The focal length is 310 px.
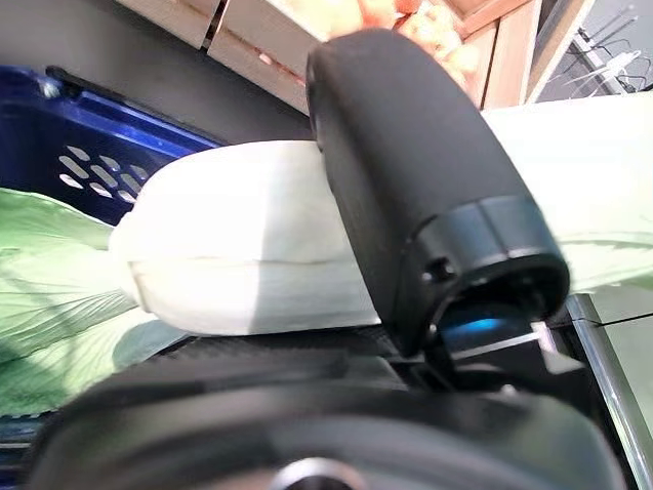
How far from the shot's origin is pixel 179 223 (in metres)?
0.092

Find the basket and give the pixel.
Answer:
[91, 152]

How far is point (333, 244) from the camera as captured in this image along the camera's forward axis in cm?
9.0

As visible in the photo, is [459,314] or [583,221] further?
[583,221]

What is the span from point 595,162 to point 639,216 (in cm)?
2.5

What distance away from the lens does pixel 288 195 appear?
0.302 feet

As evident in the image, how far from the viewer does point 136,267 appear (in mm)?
93

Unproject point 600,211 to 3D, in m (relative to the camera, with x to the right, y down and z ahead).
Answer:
(0.088, -0.011, 0.101)

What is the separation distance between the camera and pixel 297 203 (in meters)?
0.091

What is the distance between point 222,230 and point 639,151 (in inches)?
5.35

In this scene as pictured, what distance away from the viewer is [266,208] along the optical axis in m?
0.092

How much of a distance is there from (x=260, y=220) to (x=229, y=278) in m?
0.020

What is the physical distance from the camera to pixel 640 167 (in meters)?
0.101

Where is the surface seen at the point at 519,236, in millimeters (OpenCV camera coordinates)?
(31, -1, 51)

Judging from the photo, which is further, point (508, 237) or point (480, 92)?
point (480, 92)

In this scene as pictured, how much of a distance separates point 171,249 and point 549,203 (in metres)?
0.115

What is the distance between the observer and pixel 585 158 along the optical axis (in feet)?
0.327

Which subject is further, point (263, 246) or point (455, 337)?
point (263, 246)
